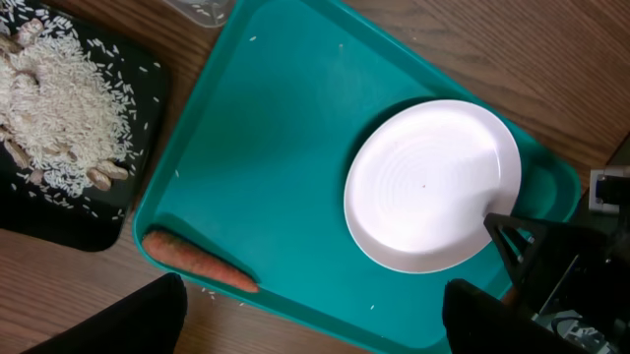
what is distance of the spot at <382, 89> to the camera
Answer in cm. Format: JSON
Answer:
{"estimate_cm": 30.1}
Tell me how far into the scene the spot at <591, 159> sits, measured from the camera. Answer in cm. Format: JSON
Answer:
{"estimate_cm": 35.5}
Is the spot at <422, 107> farther from the camera than the spot at <342, 337>, or is it the other way around? Format: JSON
Answer:
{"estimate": "spot at <342, 337>"}
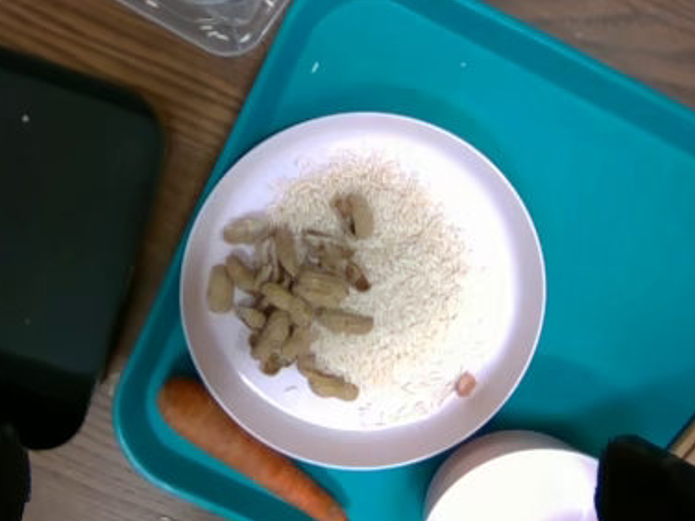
what is distance of the spot at <106, 344> to the camera
Answer in cm. Format: JSON
Answer:
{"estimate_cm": 31.8}
Tell me how far into the scene the spot at <516, 104> sits, measured from the camera. Answer in cm. Format: JSON
Answer:
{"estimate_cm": 31.6}
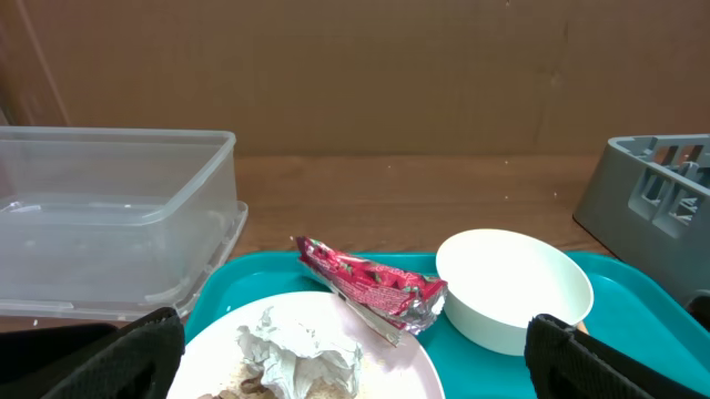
what is distance of the spot at <453, 226> to the camera
Answer in cm. Format: JSON
Answer:
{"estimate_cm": 43.2}
Tell me how far into the scene the spot at <520, 33> sits, measured from the camera. Answer in cm. Format: JSON
Answer:
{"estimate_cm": 52.9}
